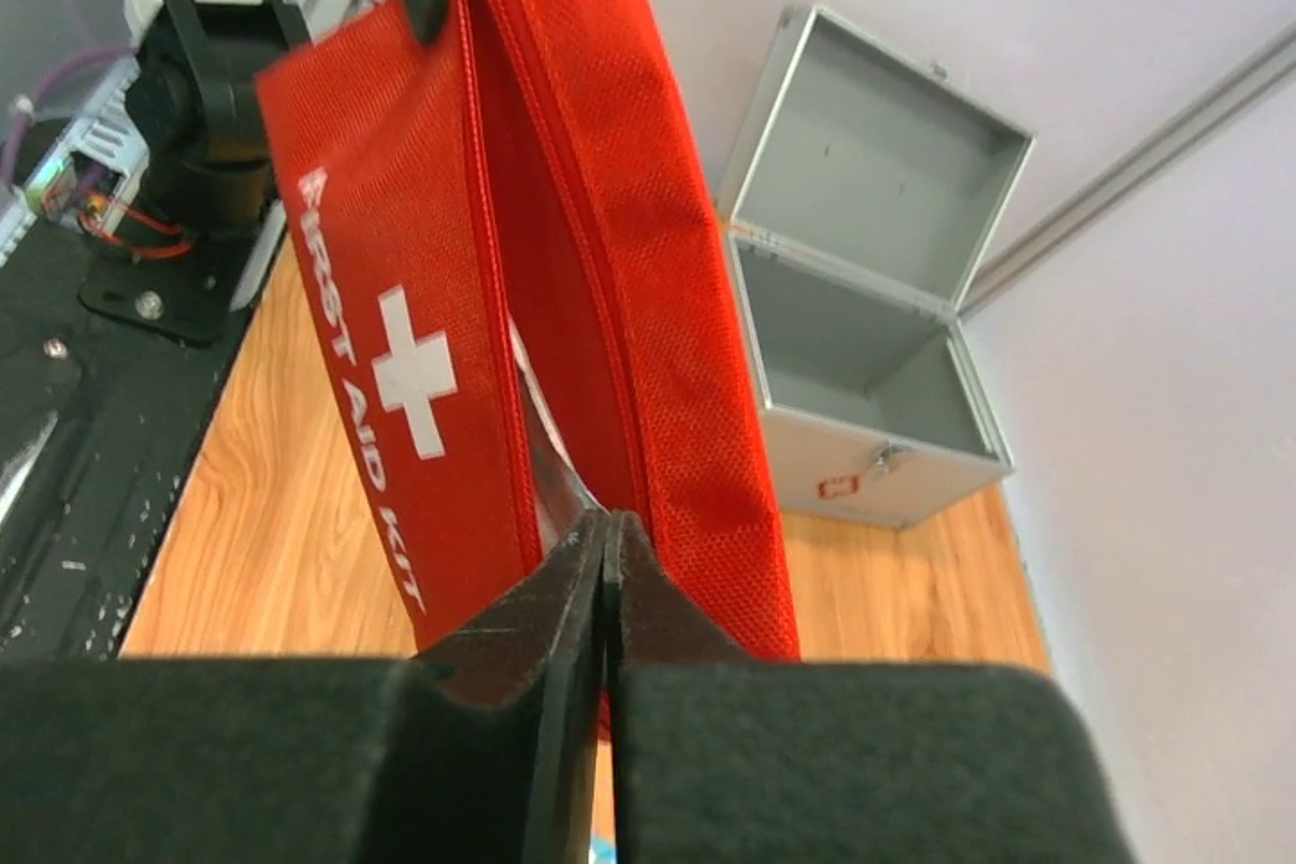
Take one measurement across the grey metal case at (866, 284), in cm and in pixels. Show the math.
Actual size ≈ 36.1 cm
Endpoints: (851, 518), (882, 47)
Size in the image = √((882 - 851)² + (518 - 47)²) = 472 px
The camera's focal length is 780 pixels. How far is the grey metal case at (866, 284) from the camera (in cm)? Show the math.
Distance = focal length × actual size / size in the image = 780 × 36.1 / 472 = 59.7 cm
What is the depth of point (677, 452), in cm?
13.8
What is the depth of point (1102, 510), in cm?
73.1
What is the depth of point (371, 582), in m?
0.427
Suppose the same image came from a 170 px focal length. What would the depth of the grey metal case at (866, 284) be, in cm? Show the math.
Distance = focal length × actual size / size in the image = 170 × 36.1 / 472 = 13.0 cm
